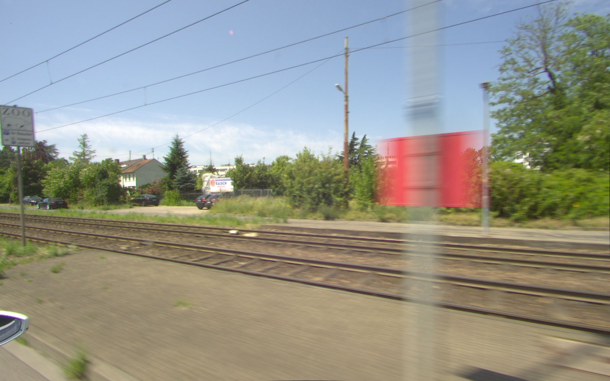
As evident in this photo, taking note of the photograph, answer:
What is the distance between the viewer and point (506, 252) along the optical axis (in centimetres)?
796

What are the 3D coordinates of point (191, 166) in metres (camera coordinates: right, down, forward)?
(-16.50, -4.11, 45.03)

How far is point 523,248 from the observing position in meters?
8.19

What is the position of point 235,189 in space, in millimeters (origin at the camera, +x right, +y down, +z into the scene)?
(-7563, -694, 33623)

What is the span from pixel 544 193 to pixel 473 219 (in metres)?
3.03

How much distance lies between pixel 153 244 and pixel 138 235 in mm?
2546

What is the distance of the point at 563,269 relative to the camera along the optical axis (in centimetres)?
621

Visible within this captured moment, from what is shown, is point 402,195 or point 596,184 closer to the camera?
point 402,195

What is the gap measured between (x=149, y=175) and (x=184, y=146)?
121 ft

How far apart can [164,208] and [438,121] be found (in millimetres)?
35732

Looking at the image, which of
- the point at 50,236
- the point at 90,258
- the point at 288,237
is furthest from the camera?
the point at 50,236

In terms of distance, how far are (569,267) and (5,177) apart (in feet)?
279

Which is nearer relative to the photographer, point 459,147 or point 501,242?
point 459,147

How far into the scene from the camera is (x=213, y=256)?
26.9 feet

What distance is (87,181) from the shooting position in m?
36.4

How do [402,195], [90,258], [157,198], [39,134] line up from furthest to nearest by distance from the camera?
[157,198]
[39,134]
[90,258]
[402,195]

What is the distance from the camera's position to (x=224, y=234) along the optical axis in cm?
1291

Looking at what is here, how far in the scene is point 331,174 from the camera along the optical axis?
2041cm

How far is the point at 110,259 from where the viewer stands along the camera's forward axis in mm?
6600

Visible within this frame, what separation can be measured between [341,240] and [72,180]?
4228 centimetres

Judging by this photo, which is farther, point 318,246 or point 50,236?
point 50,236

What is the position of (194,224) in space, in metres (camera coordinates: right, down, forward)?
(-5.56, 1.35, 15.60)

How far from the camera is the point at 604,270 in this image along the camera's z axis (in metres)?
5.92
